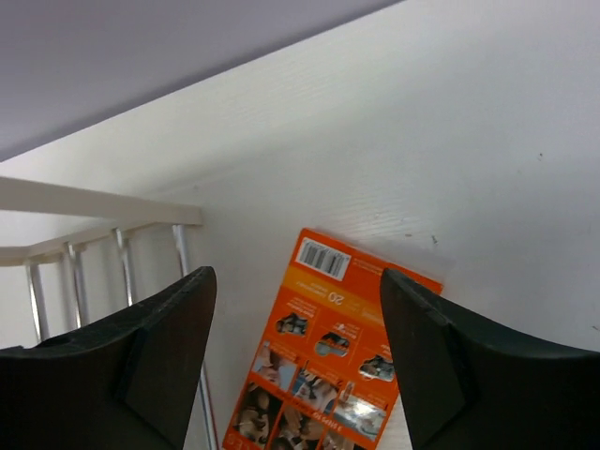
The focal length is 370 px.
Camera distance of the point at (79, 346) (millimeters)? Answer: Approx. 70 millimeters
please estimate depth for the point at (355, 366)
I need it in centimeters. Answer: Approx. 23.8 centimeters
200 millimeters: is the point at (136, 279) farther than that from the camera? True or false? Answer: True
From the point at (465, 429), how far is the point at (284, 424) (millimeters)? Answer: Approx. 206 millimeters
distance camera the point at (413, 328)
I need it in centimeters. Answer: Approx. 10.8 centimeters
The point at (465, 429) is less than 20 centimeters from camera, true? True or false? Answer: True
